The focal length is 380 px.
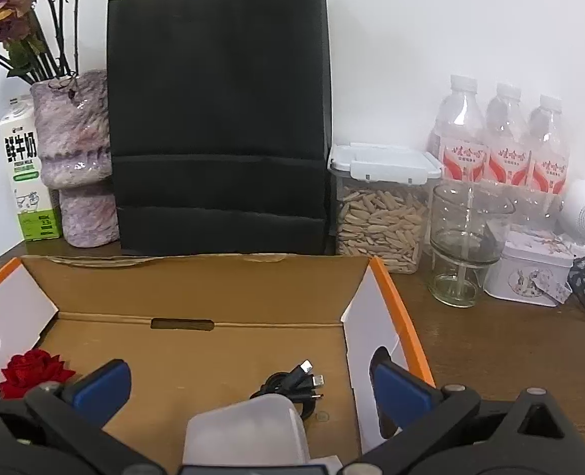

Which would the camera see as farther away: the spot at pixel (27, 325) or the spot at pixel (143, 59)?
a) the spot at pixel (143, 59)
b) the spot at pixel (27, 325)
a) the spot at pixel (143, 59)
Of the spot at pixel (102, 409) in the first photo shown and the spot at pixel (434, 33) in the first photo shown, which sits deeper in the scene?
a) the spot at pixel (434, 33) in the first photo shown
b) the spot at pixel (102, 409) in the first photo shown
a) the spot at pixel (434, 33) in the first photo shown
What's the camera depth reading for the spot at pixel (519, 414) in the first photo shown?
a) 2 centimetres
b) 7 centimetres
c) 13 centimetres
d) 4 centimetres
b) 7 centimetres
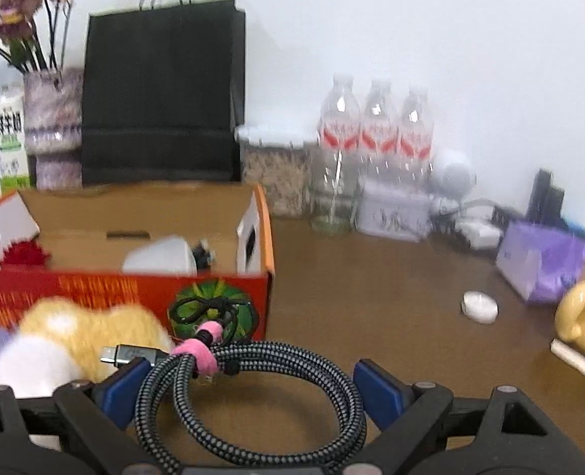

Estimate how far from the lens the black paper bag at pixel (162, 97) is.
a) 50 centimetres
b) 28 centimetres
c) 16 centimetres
a) 50 centimetres
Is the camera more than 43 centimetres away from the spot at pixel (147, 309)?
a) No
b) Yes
a) No
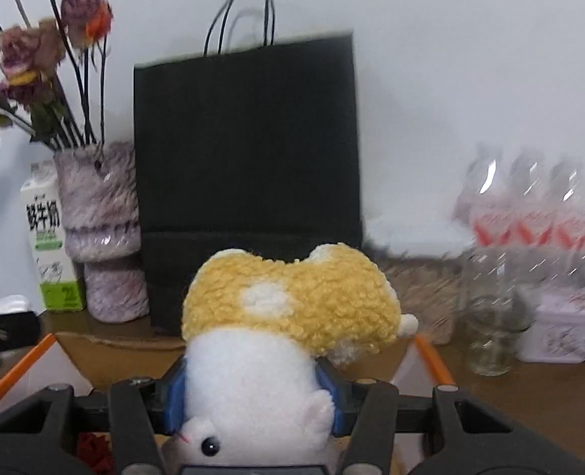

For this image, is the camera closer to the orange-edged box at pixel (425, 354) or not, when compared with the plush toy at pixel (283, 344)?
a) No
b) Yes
a) No
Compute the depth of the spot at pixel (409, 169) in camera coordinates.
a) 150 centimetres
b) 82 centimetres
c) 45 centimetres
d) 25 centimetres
c) 45 centimetres
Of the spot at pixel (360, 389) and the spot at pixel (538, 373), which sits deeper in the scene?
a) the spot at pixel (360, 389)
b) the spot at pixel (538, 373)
b) the spot at pixel (538, 373)
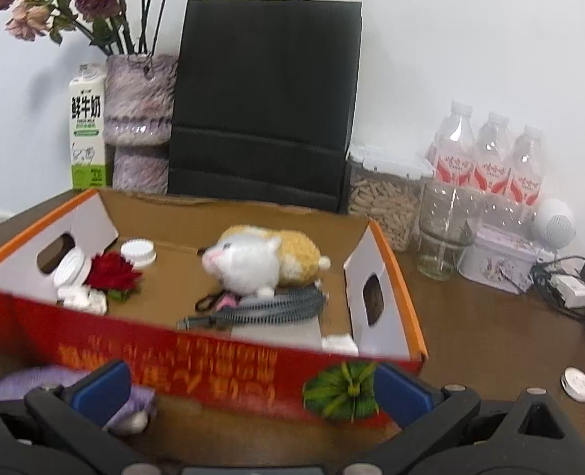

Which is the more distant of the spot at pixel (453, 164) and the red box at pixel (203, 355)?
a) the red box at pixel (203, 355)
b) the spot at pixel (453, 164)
b) the spot at pixel (453, 164)
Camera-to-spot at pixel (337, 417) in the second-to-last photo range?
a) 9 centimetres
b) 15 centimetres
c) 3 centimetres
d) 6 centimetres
a) 9 centimetres
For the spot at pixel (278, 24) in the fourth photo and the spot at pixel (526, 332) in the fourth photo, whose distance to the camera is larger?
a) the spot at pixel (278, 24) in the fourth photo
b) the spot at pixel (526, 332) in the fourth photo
a) the spot at pixel (278, 24) in the fourth photo
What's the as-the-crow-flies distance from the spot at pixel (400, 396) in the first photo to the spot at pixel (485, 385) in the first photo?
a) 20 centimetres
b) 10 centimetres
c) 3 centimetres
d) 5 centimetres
a) 20 centimetres
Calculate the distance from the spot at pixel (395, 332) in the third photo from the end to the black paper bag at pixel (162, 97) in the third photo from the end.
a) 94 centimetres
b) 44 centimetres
b) 44 centimetres
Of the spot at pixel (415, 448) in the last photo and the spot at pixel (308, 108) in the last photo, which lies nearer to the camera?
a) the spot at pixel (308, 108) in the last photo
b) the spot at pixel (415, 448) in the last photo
b) the spot at pixel (415, 448) in the last photo
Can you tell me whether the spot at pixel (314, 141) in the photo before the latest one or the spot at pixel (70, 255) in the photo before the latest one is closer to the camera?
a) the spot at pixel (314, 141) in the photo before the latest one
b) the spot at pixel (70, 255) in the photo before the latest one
a) the spot at pixel (314, 141) in the photo before the latest one
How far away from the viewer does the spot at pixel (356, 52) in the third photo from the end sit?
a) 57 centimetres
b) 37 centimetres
a) 57 centimetres
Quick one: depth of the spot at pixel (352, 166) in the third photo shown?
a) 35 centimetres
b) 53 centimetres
a) 35 centimetres
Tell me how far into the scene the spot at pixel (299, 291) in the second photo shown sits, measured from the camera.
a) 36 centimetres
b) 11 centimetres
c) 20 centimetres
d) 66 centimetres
a) 36 centimetres
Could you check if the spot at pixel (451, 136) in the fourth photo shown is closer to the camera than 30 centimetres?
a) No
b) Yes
a) No
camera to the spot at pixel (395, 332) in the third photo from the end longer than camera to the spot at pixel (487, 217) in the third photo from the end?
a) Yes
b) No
b) No
